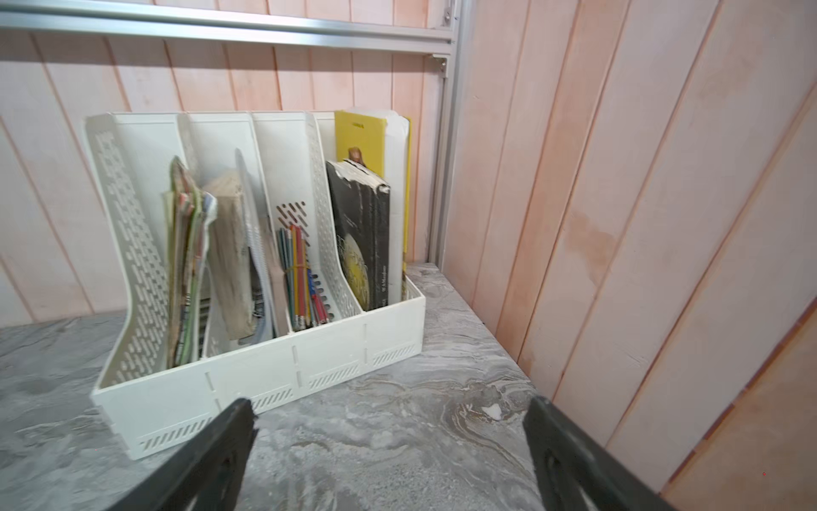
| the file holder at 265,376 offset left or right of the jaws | Left 13.2 centimetres. |
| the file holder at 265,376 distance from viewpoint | 28.9 centimetres. |
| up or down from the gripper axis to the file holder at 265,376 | Down. |
